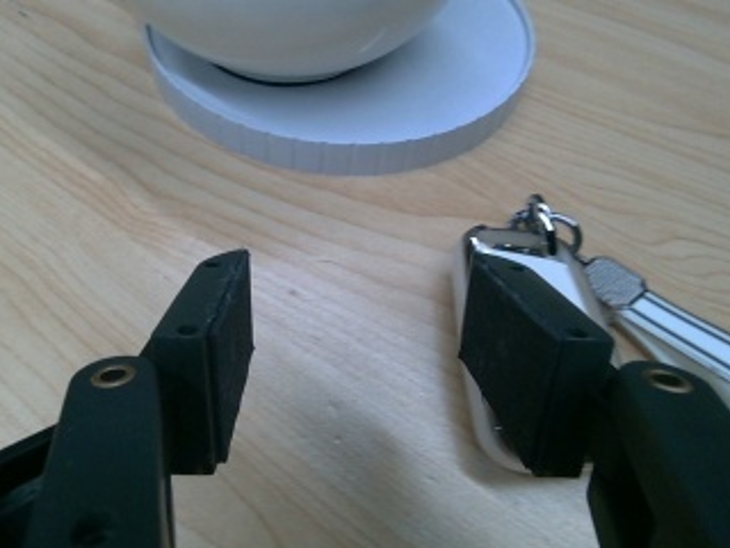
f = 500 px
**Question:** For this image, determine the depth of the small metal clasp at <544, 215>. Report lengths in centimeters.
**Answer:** Approximately 16.2 centimetres.

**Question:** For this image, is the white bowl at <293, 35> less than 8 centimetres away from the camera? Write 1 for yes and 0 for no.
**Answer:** 0

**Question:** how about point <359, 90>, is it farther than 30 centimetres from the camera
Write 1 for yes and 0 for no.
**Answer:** 0

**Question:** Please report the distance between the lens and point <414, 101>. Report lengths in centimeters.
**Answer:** Approximately 18.9 centimetres.

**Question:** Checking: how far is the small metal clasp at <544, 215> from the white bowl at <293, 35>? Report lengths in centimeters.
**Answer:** Approximately 9.5 centimetres.

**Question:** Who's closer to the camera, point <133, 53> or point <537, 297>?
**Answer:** Point <537, 297>.

